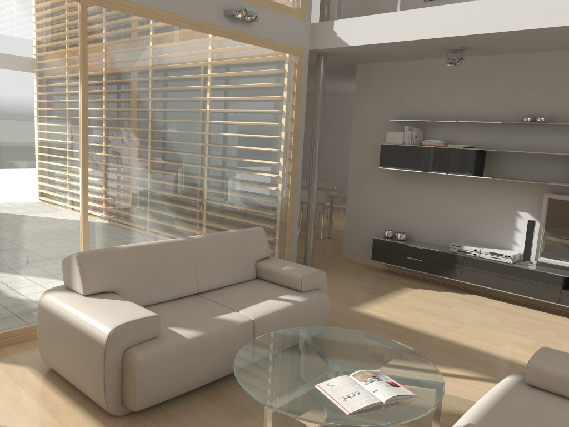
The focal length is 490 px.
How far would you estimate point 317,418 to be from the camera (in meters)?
2.32

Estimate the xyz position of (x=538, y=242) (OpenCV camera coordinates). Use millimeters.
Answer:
(2703, 305, 5251)

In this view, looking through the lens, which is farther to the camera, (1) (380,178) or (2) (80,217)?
(1) (380,178)

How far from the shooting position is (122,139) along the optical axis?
13.7 ft

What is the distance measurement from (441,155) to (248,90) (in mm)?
2331

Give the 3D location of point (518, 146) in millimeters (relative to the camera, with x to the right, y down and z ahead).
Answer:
(2565, -733, 5397)

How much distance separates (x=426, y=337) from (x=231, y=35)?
3.41 m

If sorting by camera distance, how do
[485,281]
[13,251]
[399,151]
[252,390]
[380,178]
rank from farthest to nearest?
[380,178] > [399,151] > [485,281] > [13,251] > [252,390]

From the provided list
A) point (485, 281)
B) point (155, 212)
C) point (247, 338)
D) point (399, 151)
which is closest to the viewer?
point (247, 338)

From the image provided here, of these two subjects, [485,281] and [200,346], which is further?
[485,281]

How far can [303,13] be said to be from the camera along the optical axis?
565 centimetres

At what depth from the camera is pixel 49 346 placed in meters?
3.21

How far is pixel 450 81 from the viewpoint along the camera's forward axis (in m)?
5.84

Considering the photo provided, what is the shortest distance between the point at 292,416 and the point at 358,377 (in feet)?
1.66

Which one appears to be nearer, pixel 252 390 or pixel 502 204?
pixel 252 390

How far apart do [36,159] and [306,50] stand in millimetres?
3326

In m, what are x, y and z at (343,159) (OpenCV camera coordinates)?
(1.37, -1.25, 11.50)

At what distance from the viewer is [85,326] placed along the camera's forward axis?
9.49 ft

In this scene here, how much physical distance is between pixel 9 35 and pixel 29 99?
44 cm

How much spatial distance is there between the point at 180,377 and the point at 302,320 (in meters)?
1.14

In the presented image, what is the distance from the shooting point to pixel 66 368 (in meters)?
3.07

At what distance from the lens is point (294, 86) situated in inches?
225

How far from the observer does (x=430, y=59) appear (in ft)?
19.6
